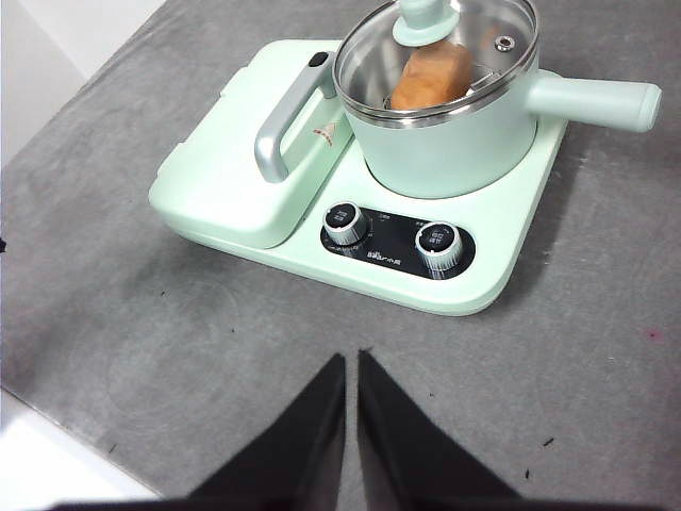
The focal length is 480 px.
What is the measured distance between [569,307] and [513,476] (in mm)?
133

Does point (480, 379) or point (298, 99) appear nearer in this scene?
point (480, 379)

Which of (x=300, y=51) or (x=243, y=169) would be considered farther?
(x=300, y=51)

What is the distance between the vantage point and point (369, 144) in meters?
0.380

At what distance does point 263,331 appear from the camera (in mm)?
450

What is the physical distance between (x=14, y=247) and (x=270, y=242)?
0.454m

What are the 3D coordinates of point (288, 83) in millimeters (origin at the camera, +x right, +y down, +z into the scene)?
(-63, -178, 503)

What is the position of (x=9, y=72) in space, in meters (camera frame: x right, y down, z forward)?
(-0.985, -0.525, 1.386)

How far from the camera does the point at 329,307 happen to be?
0.440 meters

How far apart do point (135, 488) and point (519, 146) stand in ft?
1.384

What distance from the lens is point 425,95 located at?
0.359 metres

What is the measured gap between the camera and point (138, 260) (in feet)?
1.839

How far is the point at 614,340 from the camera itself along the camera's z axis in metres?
0.347

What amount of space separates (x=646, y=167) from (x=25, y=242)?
741 millimetres

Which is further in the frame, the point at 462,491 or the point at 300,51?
the point at 300,51

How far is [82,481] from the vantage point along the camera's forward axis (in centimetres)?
42.3

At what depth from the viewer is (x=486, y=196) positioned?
385 millimetres

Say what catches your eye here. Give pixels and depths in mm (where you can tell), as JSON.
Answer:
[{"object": "orange-brown potato", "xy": [431, 78], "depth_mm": 361}, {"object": "glass lid", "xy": [436, 48]}, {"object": "mint-green small steamer", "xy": [447, 139], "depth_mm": 344}]
